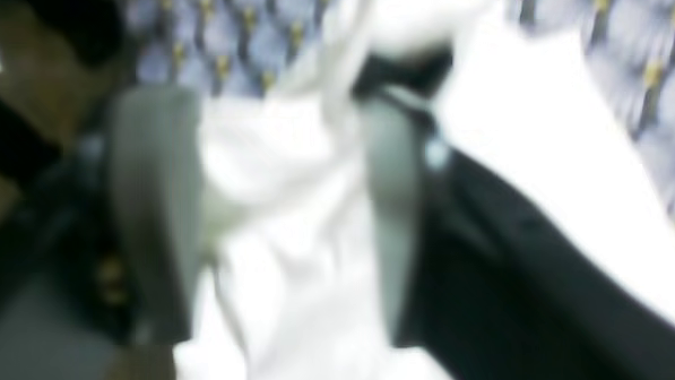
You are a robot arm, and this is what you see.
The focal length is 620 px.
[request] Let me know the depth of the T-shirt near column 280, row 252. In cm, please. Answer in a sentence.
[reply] The T-shirt near column 280, row 252 lies at roughly 23.2 centimeters from the camera.
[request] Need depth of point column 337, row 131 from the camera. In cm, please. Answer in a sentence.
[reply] The estimated depth of point column 337, row 131 from the camera is 24.0 centimeters.
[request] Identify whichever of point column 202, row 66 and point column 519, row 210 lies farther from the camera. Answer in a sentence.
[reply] Between point column 202, row 66 and point column 519, row 210, the more distant from the lens is point column 202, row 66.
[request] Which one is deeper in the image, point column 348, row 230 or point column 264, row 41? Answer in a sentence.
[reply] In this photo, of point column 264, row 41 and point column 348, row 230, the more distant one is point column 264, row 41.
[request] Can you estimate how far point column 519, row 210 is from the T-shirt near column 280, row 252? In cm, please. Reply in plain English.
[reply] Straight-line distance, the T-shirt near column 280, row 252 to point column 519, row 210: 15.7 centimeters.
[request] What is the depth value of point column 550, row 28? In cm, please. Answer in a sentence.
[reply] The camera sees point column 550, row 28 at a depth of 24.3 centimeters.
